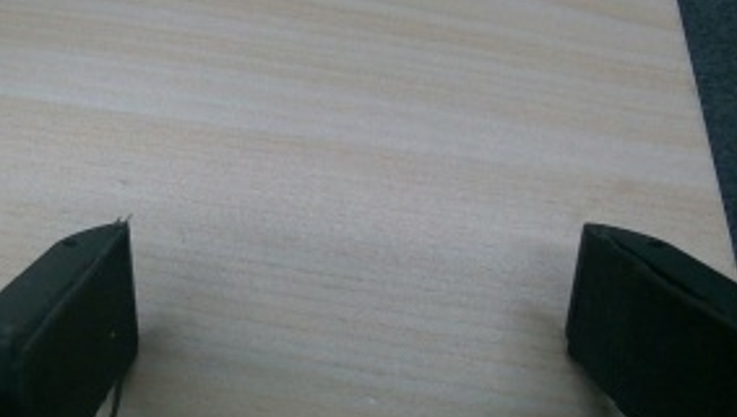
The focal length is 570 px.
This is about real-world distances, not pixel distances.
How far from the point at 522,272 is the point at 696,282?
1.68 inches

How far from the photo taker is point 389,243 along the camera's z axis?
117mm

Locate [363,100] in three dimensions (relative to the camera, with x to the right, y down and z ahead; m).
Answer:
(-0.002, -0.025, 0.135)

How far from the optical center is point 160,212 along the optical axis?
11.5cm

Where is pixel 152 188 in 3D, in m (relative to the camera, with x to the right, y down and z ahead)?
(-0.047, -0.004, 0.117)

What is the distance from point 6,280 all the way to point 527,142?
0.374 feet

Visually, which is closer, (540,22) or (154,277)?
(154,277)

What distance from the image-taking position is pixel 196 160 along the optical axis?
12.2 cm

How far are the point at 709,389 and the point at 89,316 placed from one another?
0.074 metres

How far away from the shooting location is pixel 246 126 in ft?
0.420

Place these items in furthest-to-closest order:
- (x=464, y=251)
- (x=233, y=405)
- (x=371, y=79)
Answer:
(x=371, y=79), (x=464, y=251), (x=233, y=405)

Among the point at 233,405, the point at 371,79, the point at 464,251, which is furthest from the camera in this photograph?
the point at 371,79

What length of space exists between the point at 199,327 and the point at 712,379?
0.259 feet

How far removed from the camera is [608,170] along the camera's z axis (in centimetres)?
13.1

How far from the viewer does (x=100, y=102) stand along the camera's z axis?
127 millimetres

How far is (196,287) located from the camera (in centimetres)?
10.7

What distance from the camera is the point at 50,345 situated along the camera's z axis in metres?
0.059

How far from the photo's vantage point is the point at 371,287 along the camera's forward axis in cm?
11.1

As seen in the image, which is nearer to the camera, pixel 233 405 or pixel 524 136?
pixel 233 405

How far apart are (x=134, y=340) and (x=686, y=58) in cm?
14.3

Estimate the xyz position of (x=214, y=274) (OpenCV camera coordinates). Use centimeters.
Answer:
(-3.1, 1.3, 10.9)

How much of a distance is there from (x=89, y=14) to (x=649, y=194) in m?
0.141
